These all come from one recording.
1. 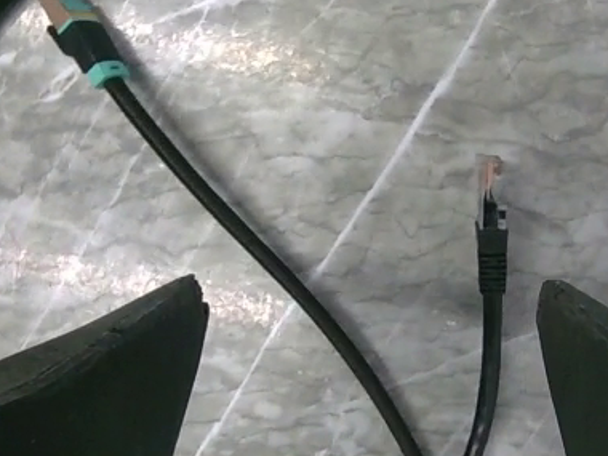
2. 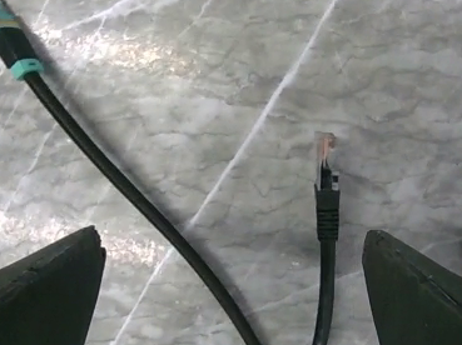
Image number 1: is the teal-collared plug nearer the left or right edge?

left

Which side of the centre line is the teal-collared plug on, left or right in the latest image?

left

